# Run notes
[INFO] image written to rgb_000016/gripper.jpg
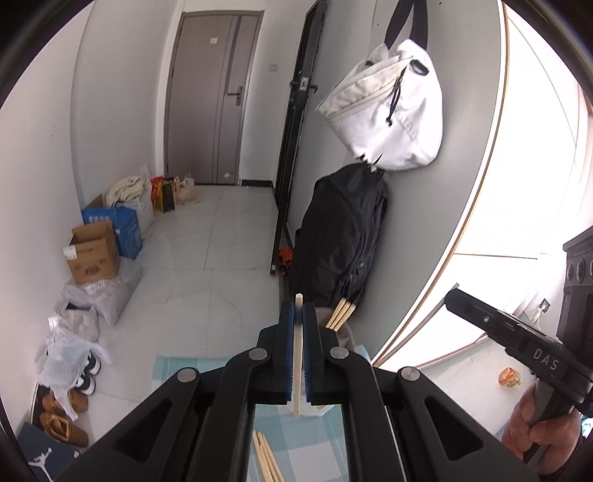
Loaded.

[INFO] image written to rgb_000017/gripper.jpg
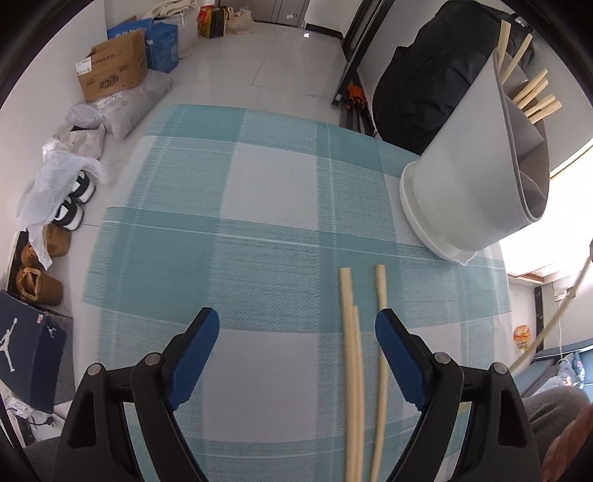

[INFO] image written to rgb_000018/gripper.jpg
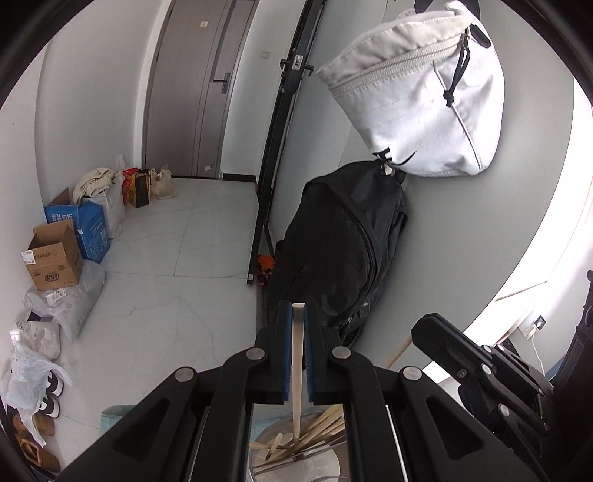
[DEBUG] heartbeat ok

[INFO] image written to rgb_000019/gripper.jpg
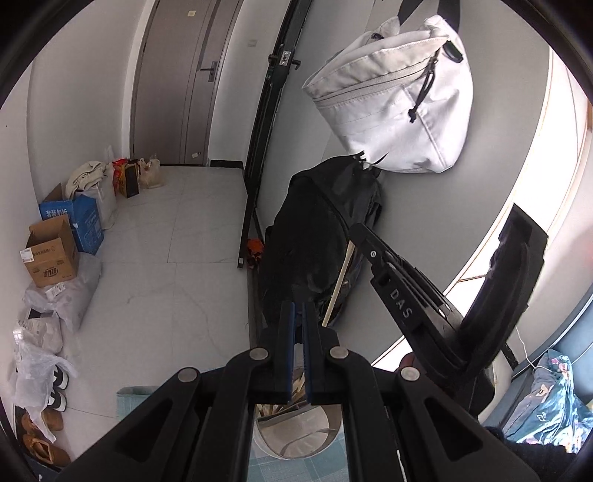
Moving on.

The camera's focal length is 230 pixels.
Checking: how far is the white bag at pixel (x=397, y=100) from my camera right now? 19.3 cm
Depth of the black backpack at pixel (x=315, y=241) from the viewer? 40.1 cm
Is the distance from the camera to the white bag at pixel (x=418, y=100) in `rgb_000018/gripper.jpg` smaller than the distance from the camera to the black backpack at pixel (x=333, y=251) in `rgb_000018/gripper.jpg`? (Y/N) Y
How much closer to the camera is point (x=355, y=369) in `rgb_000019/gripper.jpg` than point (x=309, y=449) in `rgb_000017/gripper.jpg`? 4.4 cm
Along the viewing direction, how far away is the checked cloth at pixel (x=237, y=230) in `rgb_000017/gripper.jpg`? 14.7 cm
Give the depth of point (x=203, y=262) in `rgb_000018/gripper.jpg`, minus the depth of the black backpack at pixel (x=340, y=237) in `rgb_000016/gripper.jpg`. 66.1 cm
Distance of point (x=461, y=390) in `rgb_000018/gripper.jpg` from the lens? 6.7 cm
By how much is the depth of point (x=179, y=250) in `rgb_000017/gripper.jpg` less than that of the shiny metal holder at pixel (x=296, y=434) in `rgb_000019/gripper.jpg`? 9.7 cm
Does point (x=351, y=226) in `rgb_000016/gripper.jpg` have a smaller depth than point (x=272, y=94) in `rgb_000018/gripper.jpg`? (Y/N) Y
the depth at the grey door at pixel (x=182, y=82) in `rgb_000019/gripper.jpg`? 144.6 cm
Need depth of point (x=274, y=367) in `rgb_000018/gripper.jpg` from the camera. 6.4 cm
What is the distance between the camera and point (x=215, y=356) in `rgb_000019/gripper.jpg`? 75.9 cm
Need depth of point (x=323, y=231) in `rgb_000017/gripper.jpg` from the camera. 16.4 cm
